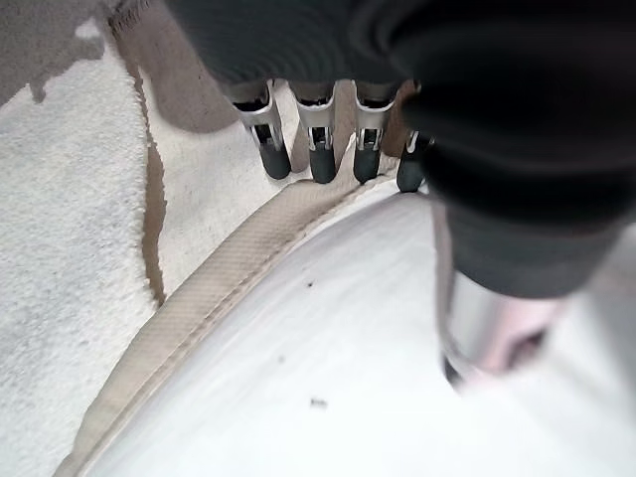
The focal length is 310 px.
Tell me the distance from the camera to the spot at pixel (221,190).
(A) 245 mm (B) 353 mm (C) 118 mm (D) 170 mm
(A)
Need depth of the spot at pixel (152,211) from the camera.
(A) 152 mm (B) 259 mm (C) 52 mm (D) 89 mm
(B)
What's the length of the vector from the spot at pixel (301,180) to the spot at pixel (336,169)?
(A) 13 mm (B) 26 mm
(B)
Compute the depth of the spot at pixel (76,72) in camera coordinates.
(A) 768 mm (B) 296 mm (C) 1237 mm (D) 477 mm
(B)
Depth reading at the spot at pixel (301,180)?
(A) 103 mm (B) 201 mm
(B)
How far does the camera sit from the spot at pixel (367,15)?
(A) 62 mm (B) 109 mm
(A)
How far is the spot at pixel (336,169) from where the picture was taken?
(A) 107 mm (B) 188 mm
(B)
